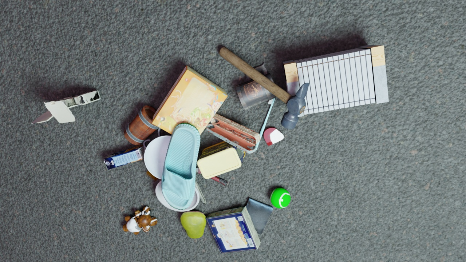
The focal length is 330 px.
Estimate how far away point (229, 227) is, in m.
1.103
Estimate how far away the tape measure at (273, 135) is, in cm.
105.1
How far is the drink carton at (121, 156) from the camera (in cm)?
110.7
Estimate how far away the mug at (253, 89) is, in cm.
99.5
